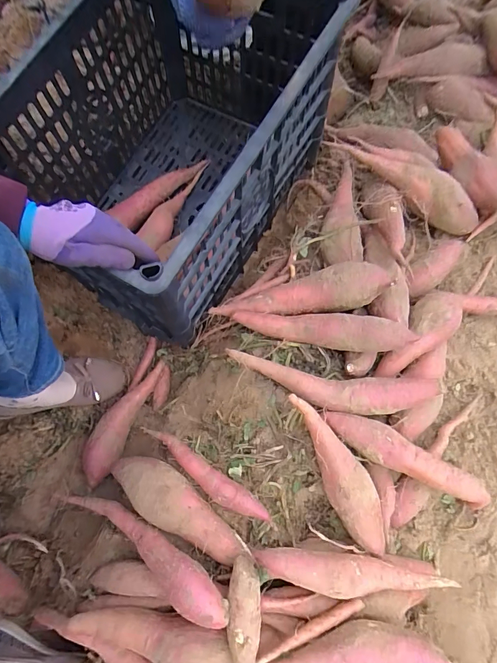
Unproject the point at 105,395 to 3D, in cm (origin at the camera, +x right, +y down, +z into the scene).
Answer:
(-25.6, 11.5, 64.6)

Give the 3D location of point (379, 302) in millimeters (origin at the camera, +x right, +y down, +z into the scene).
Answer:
(188, -40, 568)

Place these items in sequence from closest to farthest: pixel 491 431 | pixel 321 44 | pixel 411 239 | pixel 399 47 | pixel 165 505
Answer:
pixel 165 505
pixel 321 44
pixel 491 431
pixel 411 239
pixel 399 47

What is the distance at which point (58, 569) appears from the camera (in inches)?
20.29

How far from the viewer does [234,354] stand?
1.769 feet

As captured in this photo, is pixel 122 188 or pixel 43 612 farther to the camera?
pixel 122 188

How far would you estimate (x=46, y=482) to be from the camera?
0.608 m

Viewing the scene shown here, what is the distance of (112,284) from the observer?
0.539 meters

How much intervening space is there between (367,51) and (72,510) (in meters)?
1.232

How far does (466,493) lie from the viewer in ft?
1.539

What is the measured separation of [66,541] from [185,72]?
87.8 centimetres

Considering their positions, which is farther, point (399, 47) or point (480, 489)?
point (399, 47)

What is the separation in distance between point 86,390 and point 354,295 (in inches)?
17.56

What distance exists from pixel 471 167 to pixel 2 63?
3.382 ft

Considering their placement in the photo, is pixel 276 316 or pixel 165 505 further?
pixel 276 316

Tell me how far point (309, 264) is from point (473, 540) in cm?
46.1

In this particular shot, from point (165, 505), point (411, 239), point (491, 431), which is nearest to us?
point (165, 505)

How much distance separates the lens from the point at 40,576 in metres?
0.513

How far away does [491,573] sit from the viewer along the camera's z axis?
1.645ft

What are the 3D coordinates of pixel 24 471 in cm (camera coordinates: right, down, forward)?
(-38.5, 24.1, 60.3)

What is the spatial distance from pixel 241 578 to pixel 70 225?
42.4 cm

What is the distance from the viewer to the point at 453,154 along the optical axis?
2.420 feet

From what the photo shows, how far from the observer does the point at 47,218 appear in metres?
0.394
